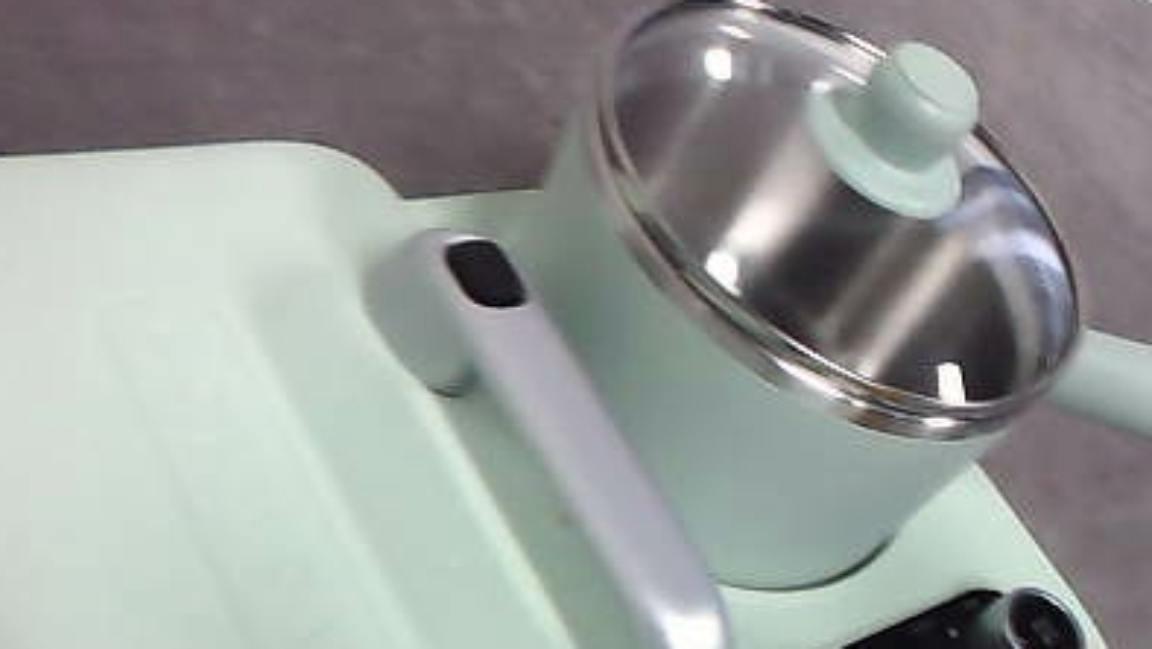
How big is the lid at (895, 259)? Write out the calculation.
Actual size ≈ 15.1 cm
Edge pixels: (651, 15), (1032, 396)
Apparent size = √((1032 − 651)² + (396 − 15)²) = 539 px
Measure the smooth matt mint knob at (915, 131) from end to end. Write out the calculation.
Actual size ≈ 4.1 cm
Edge pixels: (843, 175), (976, 95)
Apparent size = √((976 − 843)² + (175 − 95)²) = 155 px
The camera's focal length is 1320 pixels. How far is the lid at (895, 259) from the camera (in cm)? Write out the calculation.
Distance = focal length × actual size / apparent size = 1320 × 15.1 / 539 = 37.0 cm
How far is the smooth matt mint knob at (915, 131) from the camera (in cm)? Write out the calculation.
Distance = focal length × actual size / apparent size = 1320 × 4.1 / 155 = 34.9 cm
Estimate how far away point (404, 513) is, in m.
0.31
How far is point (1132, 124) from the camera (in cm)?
84.9
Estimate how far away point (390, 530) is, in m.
0.31
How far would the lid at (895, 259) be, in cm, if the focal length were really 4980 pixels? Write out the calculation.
Distance = focal length × actual size / apparent size = 4980 × 15.1 / 539 = 139.5 cm
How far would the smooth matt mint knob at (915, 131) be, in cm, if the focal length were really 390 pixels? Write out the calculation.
Distance = focal length × actual size / apparent size = 390 × 4.1 / 155 = 10.3 cm
